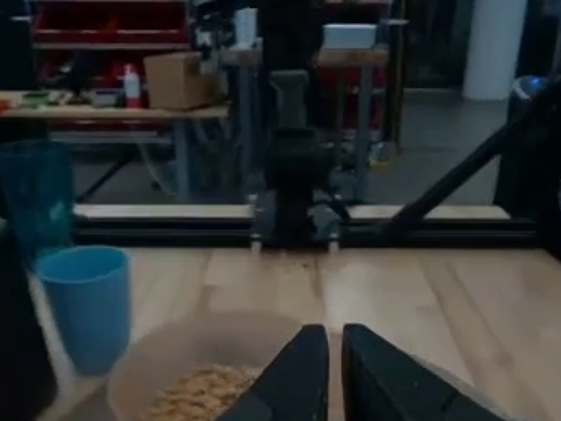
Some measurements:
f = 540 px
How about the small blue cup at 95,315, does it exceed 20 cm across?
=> nope
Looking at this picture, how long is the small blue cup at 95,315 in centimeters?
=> 11.9 cm
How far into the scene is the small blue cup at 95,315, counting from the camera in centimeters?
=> 46.6 cm
